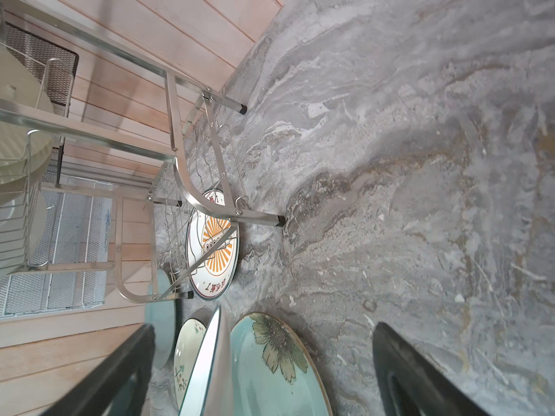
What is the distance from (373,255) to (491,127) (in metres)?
0.14

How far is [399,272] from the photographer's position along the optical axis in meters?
0.23

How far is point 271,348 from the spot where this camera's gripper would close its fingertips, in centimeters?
26.1

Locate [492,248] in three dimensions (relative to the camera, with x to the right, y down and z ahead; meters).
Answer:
(0.163, 0.028, 0.187)

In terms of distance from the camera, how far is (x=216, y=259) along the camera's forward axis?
1.515 feet

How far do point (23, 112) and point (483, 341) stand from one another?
16.13 inches

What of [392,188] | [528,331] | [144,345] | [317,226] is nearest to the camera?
[144,345]

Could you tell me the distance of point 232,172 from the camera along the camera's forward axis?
461 millimetres

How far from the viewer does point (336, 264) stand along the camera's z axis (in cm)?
27.6

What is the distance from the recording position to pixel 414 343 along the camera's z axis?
8.45 inches

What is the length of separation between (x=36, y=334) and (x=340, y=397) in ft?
2.52

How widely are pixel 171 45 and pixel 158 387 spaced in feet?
2.51

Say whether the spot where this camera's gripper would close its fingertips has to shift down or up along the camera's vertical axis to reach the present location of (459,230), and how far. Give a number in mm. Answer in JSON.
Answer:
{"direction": "up", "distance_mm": 32}

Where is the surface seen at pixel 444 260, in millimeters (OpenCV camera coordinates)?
(142, 42, 206)

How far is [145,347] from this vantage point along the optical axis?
0.252 ft

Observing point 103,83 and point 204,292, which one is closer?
point 204,292

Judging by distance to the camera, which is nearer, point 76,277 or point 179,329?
point 179,329

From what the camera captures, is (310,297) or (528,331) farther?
(310,297)

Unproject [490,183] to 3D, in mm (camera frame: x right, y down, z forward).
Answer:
(166, -18, 191)

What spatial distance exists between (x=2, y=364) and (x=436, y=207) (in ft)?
3.01

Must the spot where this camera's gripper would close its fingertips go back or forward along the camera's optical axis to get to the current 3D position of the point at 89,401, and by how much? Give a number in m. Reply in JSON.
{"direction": "back", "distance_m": 0.042}

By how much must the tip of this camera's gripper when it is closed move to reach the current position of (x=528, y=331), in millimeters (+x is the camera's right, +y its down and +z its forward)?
(176, 29, 74)

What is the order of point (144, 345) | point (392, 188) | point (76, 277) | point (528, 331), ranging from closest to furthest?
point (144, 345), point (528, 331), point (392, 188), point (76, 277)

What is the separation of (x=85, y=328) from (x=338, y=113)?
2.748ft

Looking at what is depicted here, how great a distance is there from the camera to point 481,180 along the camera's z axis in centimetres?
19.5

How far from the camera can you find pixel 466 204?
20.0 cm

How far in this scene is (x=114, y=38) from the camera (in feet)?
1.42
